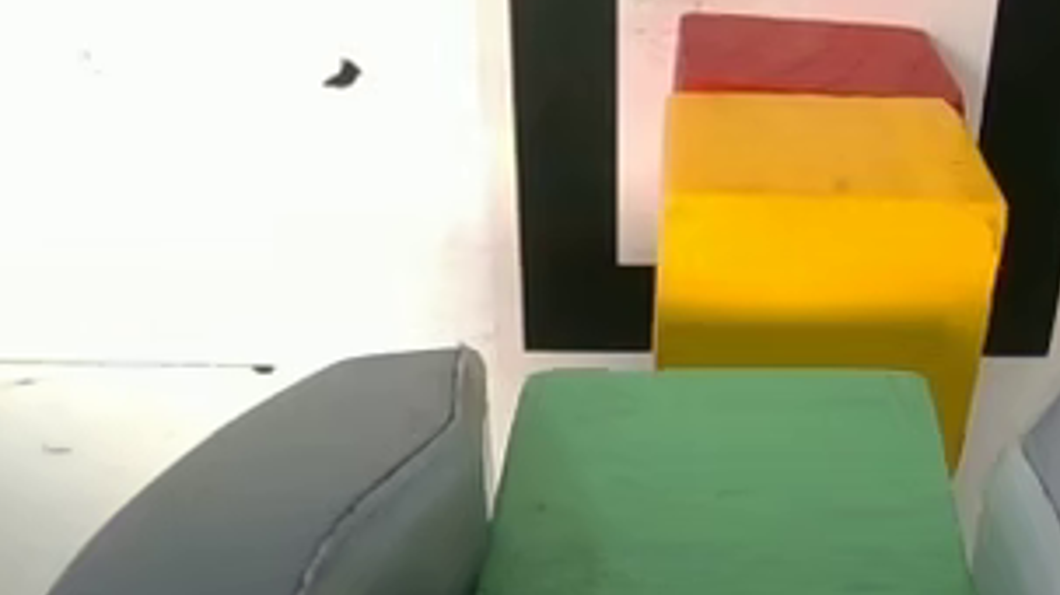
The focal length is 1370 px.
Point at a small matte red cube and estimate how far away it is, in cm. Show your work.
Location: (725, 54)
Opposite edges: (680, 51), (945, 71)
Apparent size = √((945 − 680)² + (71 − 51)²) = 266 px
Physical size ≈ 4.0 cm
Distance from the camera = focal length × physical size ÷ apparent size = 1370 × 4.0 ÷ 266 = 20.6 cm
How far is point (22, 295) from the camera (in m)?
0.272
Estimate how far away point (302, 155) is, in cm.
24.9
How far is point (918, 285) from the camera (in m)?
0.160
